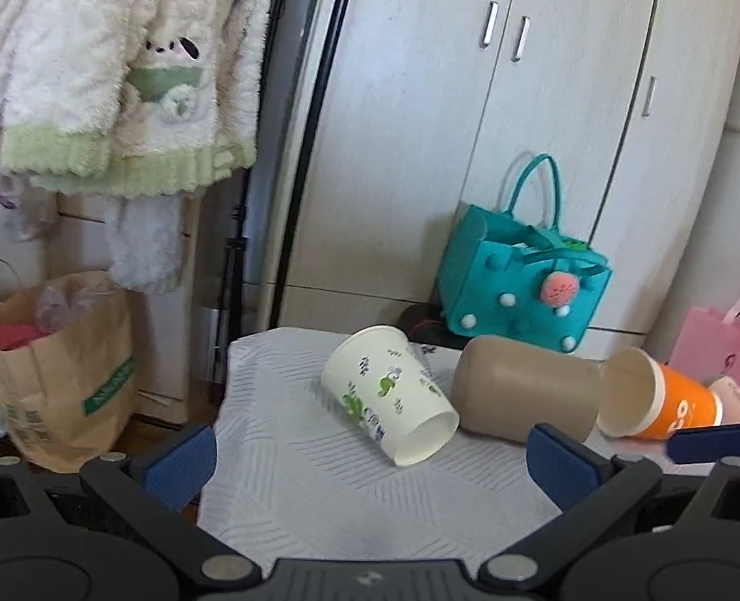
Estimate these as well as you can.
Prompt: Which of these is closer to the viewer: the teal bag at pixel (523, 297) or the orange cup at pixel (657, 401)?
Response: The orange cup

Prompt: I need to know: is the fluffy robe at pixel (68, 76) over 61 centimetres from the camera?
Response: No

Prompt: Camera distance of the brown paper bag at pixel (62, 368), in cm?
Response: 71.0 centimetres

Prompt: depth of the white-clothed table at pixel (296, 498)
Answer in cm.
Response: 26.4 centimetres

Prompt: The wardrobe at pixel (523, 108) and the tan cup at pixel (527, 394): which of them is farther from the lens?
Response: The wardrobe

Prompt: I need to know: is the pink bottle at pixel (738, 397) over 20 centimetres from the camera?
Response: Yes

